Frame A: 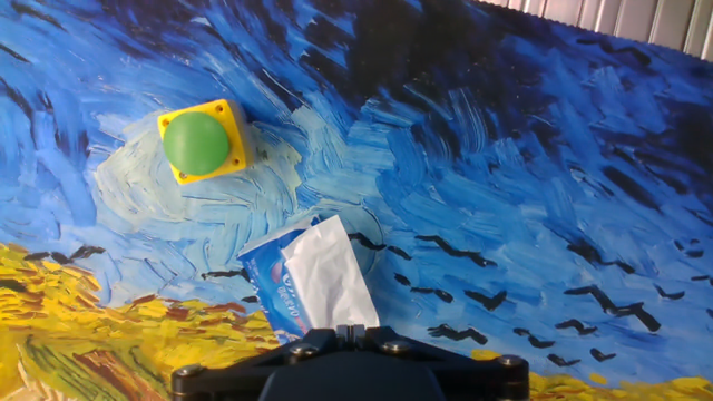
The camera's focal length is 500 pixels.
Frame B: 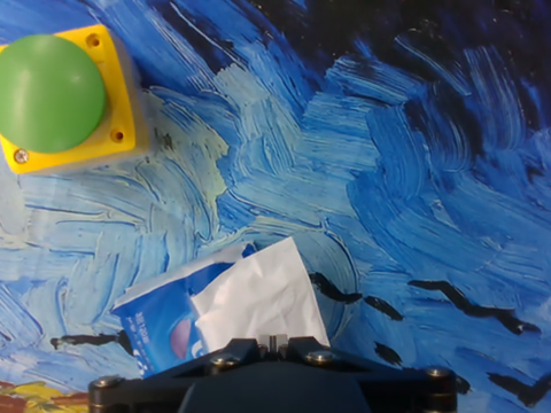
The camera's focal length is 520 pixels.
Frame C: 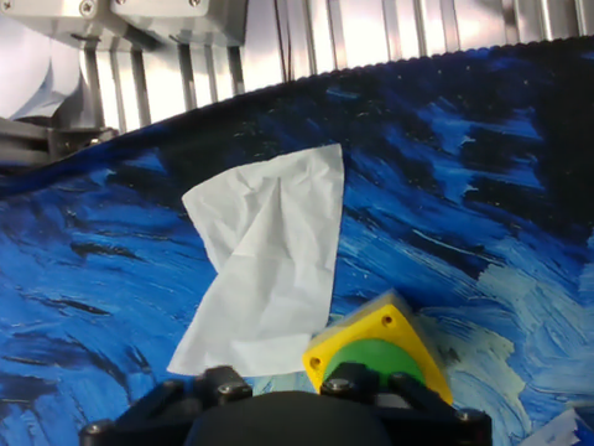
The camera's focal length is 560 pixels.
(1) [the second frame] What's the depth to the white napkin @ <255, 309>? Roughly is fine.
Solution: 0.30 m.
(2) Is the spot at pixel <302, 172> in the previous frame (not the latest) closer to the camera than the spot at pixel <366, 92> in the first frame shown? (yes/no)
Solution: Yes.
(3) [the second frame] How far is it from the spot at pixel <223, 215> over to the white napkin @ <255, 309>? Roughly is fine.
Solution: 0.08 m.
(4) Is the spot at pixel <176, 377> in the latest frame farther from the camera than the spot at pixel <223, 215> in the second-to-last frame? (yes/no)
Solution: Yes.
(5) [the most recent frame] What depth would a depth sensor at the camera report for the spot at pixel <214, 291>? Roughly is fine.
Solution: 0.42 m.
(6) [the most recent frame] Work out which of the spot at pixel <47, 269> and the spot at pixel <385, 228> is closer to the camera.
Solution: The spot at pixel <385, 228>.
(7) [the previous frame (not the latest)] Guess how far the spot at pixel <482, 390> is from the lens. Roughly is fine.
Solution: 0.36 m.
